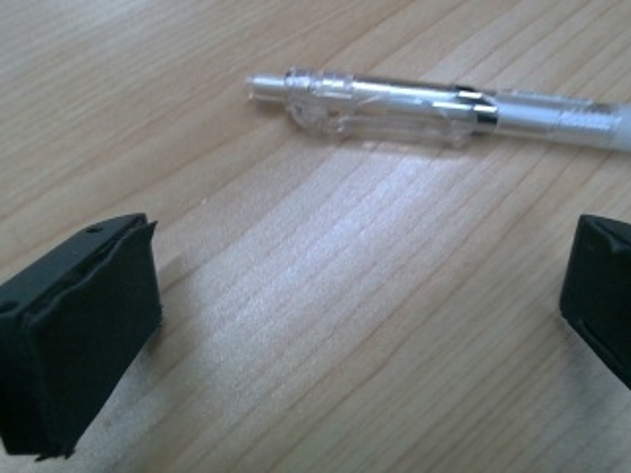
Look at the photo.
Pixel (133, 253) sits 80 mm from the camera.
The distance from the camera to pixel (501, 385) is 93 mm.
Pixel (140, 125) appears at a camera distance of 120 mm.
